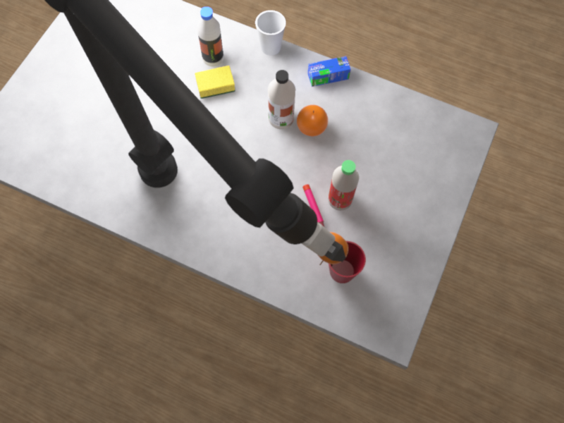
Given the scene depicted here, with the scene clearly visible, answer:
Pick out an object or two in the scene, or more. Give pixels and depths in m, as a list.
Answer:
- bottle (210, 38): 1.500 m
- sponge (215, 82): 1.546 m

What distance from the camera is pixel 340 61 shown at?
1563mm

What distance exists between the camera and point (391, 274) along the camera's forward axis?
139.5cm

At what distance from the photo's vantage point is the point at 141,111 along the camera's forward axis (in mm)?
1234

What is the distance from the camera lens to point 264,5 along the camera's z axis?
8.843 ft

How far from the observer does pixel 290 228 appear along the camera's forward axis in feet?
3.096

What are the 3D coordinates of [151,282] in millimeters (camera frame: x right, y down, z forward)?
(-476, 259, 2206)

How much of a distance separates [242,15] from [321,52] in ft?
1.291

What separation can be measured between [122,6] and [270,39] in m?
0.454

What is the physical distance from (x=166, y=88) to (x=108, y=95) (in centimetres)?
32.2

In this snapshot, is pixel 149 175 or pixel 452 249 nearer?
pixel 149 175

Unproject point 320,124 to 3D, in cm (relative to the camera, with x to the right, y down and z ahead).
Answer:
(9.4, -21.3, 147.4)

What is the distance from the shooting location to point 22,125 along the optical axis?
1.530 metres

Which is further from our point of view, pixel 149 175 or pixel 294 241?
pixel 149 175

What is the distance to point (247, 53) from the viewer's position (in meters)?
1.625

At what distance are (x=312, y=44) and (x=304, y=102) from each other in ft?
3.747

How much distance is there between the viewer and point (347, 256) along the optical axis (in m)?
1.384

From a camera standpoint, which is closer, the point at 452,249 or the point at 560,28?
the point at 452,249
